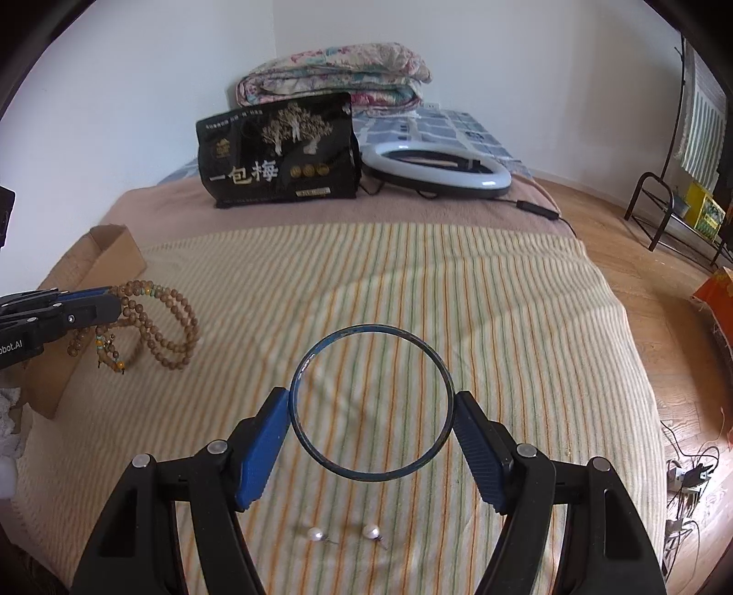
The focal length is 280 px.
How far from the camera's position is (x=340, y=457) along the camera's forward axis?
153 millimetres

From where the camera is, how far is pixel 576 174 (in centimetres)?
121.5

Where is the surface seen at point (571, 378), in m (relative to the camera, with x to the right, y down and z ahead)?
(0.158, 0.047, 0.175)

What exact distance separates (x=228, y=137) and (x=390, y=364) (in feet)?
1.210

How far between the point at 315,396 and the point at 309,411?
0.011 metres

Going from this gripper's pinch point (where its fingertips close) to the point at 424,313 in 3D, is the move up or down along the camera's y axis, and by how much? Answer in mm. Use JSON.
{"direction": "up", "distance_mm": 40}

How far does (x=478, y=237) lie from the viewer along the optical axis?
0.936 feet

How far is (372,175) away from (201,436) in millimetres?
390

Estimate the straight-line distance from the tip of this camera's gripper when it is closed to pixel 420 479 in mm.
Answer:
66

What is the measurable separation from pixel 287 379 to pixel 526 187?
19.15 inches

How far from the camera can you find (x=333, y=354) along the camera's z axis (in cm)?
19.8

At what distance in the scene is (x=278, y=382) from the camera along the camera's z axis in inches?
7.25

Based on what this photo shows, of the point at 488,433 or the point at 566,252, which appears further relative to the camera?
the point at 566,252

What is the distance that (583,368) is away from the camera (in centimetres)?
17.9

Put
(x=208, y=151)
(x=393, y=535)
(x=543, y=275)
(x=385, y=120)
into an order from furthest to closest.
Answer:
(x=385, y=120)
(x=208, y=151)
(x=543, y=275)
(x=393, y=535)

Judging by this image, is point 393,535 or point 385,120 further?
point 385,120

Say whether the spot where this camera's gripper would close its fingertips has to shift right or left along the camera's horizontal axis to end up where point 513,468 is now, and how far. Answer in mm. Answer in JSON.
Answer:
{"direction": "right", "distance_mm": 41}

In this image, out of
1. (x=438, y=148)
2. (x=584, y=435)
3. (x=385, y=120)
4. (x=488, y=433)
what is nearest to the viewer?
(x=488, y=433)

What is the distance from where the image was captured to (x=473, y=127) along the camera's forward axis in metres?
0.826

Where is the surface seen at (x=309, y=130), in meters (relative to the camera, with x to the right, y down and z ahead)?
(-0.074, -0.239, 0.296)

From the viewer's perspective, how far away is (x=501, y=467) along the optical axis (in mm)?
66

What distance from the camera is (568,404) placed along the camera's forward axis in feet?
0.535

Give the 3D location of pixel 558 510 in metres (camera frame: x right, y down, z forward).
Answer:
(0.120, 0.122, 0.116)

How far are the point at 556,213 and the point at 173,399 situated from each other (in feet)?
1.674

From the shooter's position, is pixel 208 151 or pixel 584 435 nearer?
pixel 584 435

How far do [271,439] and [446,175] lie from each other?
0.362 m

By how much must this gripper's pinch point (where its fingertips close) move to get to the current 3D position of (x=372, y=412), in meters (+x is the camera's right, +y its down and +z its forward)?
(0.002, 0.023, 0.042)
